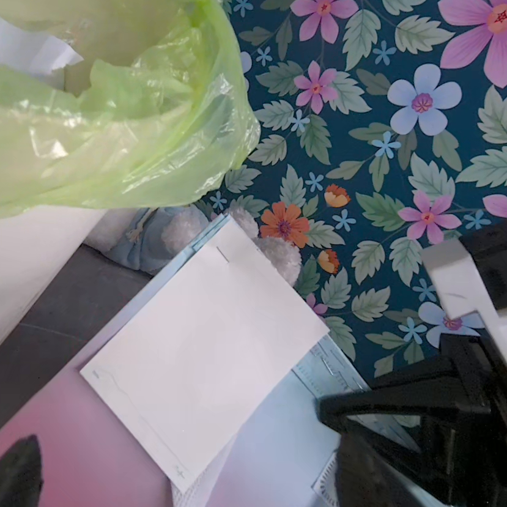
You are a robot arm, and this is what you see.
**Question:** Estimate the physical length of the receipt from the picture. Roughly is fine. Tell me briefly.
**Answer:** 12 cm or so.

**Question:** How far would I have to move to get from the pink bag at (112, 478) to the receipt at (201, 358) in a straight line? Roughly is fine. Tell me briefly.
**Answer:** 7 cm or so.

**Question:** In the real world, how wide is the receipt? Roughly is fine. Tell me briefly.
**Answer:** Around 8 cm, I'd say.

